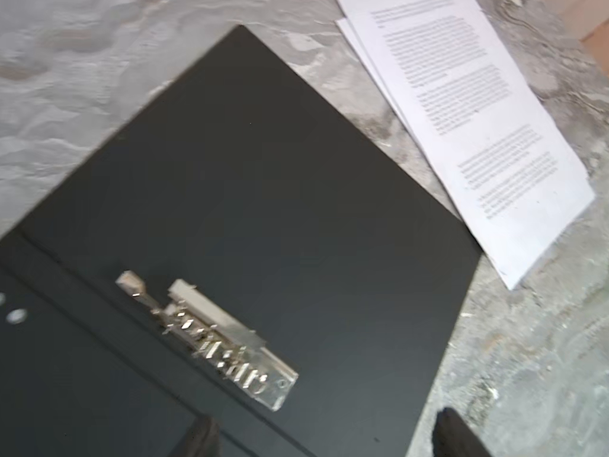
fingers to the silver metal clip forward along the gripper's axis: 145 mm
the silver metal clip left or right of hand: Left
